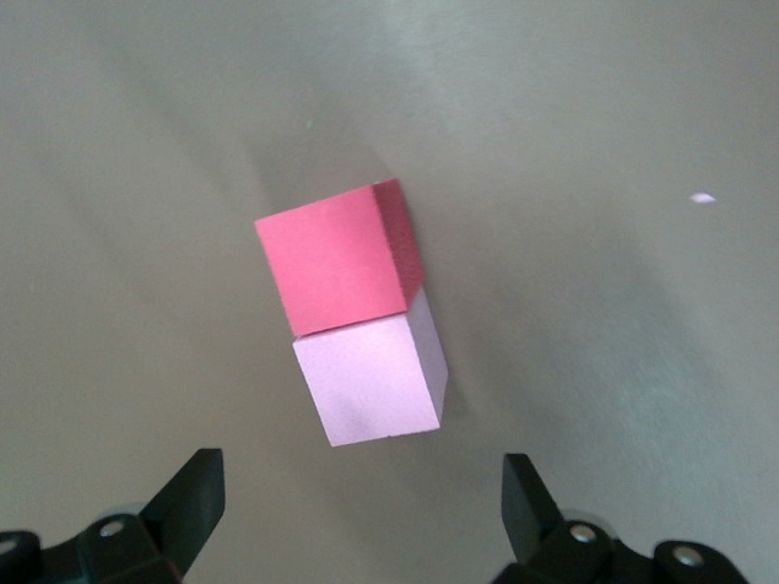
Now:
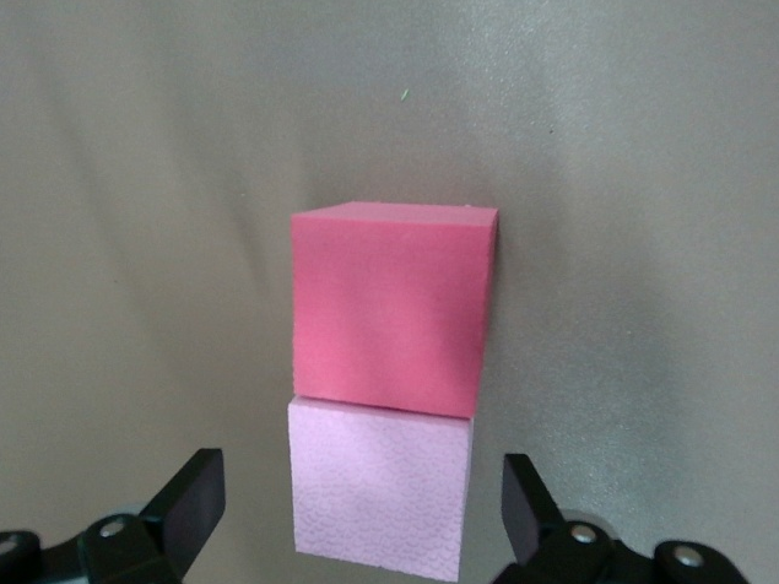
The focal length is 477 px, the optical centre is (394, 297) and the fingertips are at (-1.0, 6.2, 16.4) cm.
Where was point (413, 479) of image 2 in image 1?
[385, 364]
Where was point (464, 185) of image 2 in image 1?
[369, 171]
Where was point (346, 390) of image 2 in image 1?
[325, 321]
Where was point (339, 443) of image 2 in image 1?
[331, 357]
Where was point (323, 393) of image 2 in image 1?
[311, 328]
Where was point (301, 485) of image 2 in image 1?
[318, 396]
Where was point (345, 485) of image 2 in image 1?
[346, 384]
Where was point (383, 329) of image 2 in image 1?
[332, 272]
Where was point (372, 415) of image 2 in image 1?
[345, 331]
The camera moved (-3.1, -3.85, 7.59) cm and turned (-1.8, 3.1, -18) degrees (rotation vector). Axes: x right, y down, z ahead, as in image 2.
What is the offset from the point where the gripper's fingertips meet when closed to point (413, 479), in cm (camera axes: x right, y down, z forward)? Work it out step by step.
Same point in image 1: (385, 364)
Lens distortion: small
Without the rotation = (385, 364) rotated by (1.8, -3.1, 18) degrees = (342, 339)
Parallax in y = 339 - 479 = -140 px
Pixels from centre = 339 - 297 = 42 px
Depth = (focal length × move down - pixels from centre × move ahead) / parallax = (477 × (-3.85) - 42 × 7.59) / (-140) = (-1836.45 - 318.78) / (-140) = -2155.23 / (-140) = 15.4 cm
Right of the camera = (x - centre x) × depth / focal length = (413 - 394) × 15.4 / 477 = 0.6 cm
Down from the camera = (y - centre y) × depth / focal length = (479 - 297) × 15.4 / 477 = 5.9 cm
Offset = (right, down, depth) - fingertips = (0.6, 5.9, 15.4) - (-1.0, 6.2, 16.4) = (1.6, -0.3, -1.0) cm
Between the fingers? yes
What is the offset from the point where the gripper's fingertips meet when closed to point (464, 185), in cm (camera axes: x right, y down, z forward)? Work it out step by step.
Same point in image 1: (369, 171)
Lens distortion: small
Without the rotation = (369, 171) rotated by (1.8, -3.1, 18) degrees = (386, 149)
Parallax in x = 386 - 464 = -78 px
Pixels from centre = 386 - 394 = -8 px
Depth = (focal length × move right - pixels from centre × move ahead) / parallax = (477 × (-3.1) - (-8) × 7.59) / (-78) = (-1478.7 - (-60.72)) / (-78) = -1417.98 / (-78) = 18.2 cm
Right of the camera = (x - centre x) × depth / focal length = (464 - 394) × 18.2 / 477 = 2.7 cm
Down from the camera = (y - centre y) × depth / focal length = (185 - 297) × 18.2 / 477 = -4.3 cm
Offset = (right, down, depth) - fingertips = (2.7, -4.3, 18.2) - (-1.0, 6.2, 16.4) = (3.7, -10.5, 1.8) cm
Between the fingers? no
